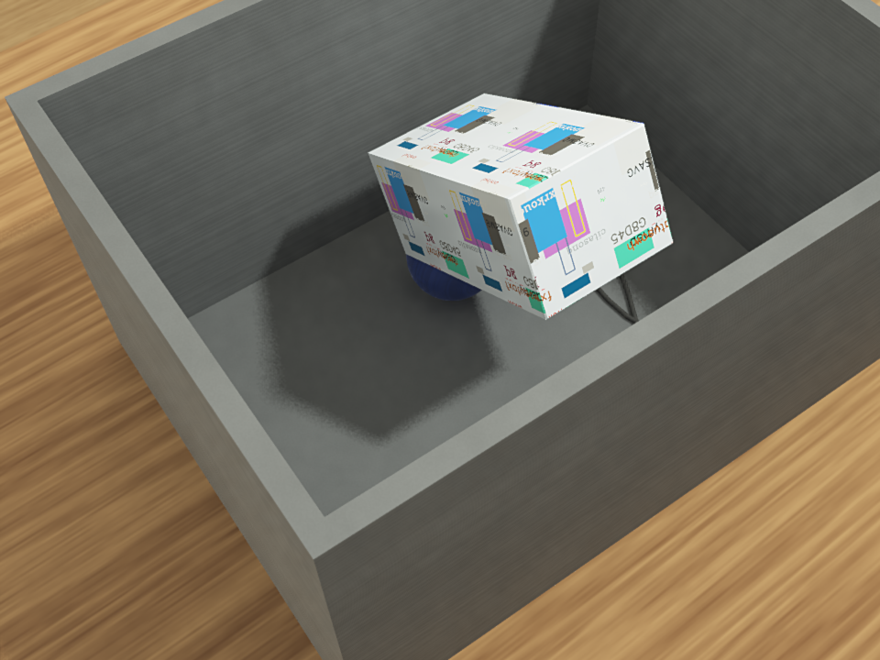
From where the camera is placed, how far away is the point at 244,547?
64.9 centimetres

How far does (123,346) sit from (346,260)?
16.0cm

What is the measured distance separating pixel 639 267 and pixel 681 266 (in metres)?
0.029

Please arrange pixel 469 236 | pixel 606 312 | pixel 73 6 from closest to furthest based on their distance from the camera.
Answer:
pixel 469 236 → pixel 606 312 → pixel 73 6

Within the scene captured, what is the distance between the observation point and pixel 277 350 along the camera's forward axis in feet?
2.372

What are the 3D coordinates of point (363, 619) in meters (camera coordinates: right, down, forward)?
(-0.034, 0.127, 0.485)

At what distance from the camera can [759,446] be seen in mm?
679

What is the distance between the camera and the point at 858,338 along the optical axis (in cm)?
64.8

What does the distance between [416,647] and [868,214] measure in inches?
11.95

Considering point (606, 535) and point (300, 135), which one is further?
point (300, 135)

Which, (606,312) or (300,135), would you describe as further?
(606,312)

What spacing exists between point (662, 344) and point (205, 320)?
14.54 inches

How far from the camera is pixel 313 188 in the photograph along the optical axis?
722 mm

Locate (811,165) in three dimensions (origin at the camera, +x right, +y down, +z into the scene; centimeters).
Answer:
(22.3, -9.9, 66.3)

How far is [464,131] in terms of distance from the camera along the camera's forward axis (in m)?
0.637

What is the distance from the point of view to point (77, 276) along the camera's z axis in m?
0.765

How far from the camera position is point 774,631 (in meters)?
0.614
